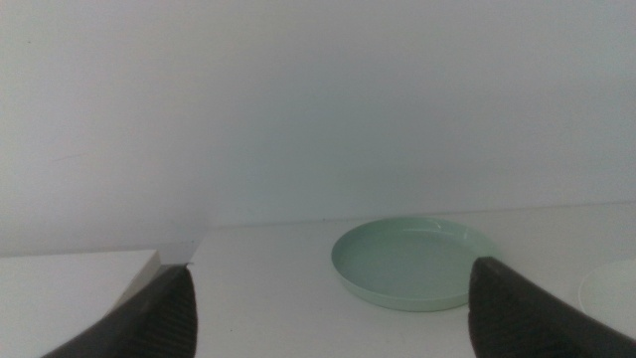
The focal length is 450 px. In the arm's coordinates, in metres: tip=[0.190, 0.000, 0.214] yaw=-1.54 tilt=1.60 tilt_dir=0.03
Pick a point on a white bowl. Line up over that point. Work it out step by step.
White bowl: at (616, 289)
Spot straight below the gripper: below the picture
Offset right in the picture ≈ 0.269 m
Offset up in the picture ≈ 0.267 m
Picture right, in the arm's axes = (cos(yaw), sin(yaw)) = (cos(-1.54), sin(-1.54)) = (0.031, -1.000)
Picture up, in the arm's axes = (-sin(yaw), cos(yaw)) = (1.000, 0.031)
Move = offset right · picture right + offset up · picture up = 0.269 · (0.031, -1.000) + 0.267 · (1.000, 0.031) = (0.275, -0.261) m
Goal = tip + move = (0.190, 0.000) + (0.275, -0.261) = (0.465, -0.261) m
Distance to move = √(0.275² + (-0.261)²) = 0.379 m
Lined up before the move (within 0.02 m)? 0.379 ≥ 0.02, so no
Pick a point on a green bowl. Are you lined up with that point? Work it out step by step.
Green bowl: at (412, 263)
Spot straight below the gripper: below the picture
Offset right in the picture ≈ 0.090 m
Offset up in the picture ≈ 0.347 m
Picture right, in the arm's axes = (cos(yaw), sin(yaw)) = (cos(-1.54), sin(-1.54)) = (0.031, -1.000)
Picture up, in the arm's axes = (-sin(yaw), cos(yaw)) = (1.000, 0.031)
Move = offset right · picture right + offset up · picture up = 0.090 · (0.031, -1.000) + 0.347 · (1.000, 0.031) = (0.350, -0.079) m
Goal = tip + move = (0.190, 0.000) + (0.350, -0.079) = (0.540, -0.079) m
Distance to move = √(0.350² + (-0.079)²) = 0.359 m
Lined up (within 0.02 m)? 0.359 ≥ 0.02, so no
